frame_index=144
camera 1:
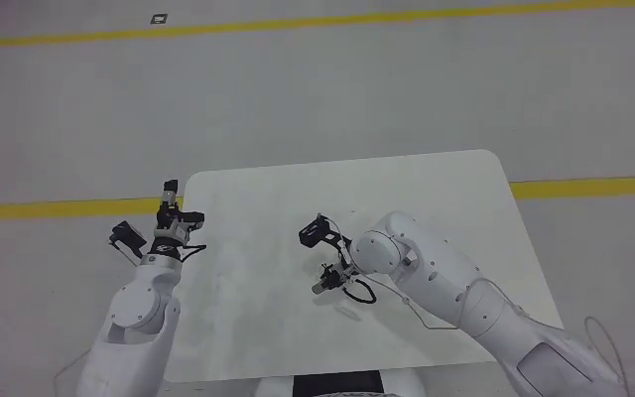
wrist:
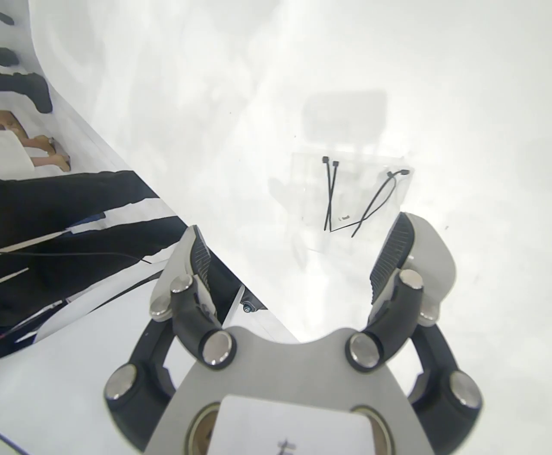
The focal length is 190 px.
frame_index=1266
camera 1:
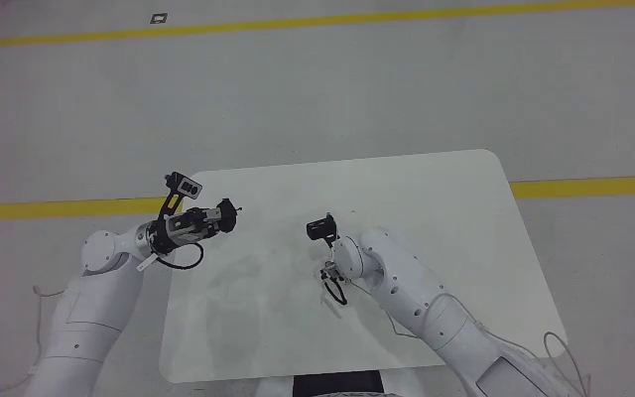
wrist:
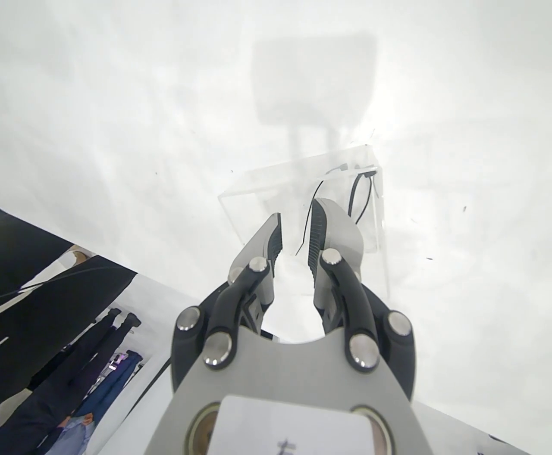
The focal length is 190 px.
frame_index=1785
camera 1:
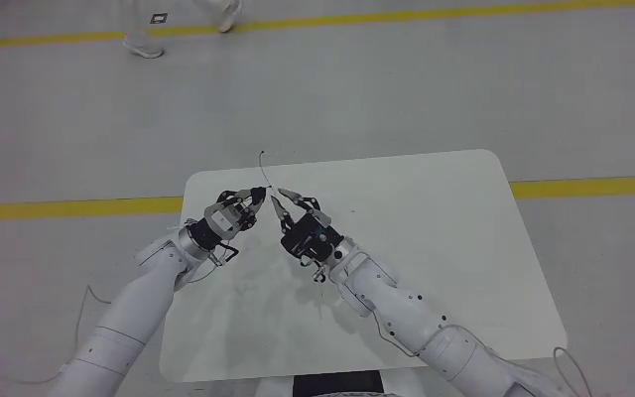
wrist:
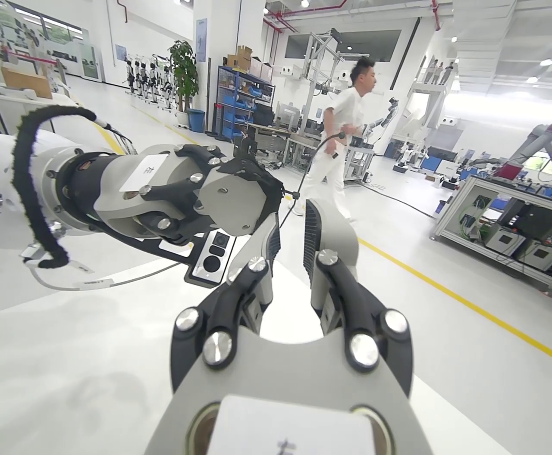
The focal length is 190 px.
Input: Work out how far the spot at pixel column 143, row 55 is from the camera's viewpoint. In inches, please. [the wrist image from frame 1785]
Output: 203.9 inches
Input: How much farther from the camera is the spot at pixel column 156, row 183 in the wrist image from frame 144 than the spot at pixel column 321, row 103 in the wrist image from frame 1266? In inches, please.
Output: 7.2 inches
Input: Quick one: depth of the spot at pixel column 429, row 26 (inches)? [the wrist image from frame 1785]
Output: 176.7 inches
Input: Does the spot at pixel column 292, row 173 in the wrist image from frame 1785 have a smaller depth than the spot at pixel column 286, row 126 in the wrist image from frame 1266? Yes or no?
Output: no
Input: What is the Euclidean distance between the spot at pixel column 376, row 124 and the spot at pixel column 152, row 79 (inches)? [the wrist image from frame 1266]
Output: 5.9 inches
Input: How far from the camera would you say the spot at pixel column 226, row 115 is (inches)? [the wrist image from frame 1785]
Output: 181.3 inches
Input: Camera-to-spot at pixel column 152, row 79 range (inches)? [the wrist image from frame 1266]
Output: 5.2 inches
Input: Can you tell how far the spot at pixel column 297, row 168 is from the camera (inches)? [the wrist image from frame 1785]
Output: 164.9 inches
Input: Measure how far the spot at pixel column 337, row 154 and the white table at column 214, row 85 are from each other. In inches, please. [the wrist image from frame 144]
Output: 5.9 inches
